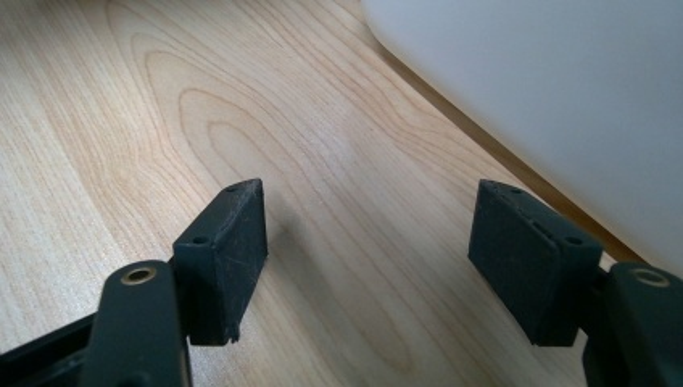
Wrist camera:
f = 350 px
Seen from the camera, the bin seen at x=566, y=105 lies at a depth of eighty-eight millimetres.
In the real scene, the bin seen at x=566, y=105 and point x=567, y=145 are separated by eleven millimetres, point to point.
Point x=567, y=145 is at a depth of ninety-three millimetres.
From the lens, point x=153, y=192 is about one hundred fifteen millimetres away.
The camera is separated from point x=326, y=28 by one hundred fifty-five millimetres.
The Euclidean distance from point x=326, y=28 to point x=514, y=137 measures ninety-six millimetres.
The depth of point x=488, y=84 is one hundred three millimetres.
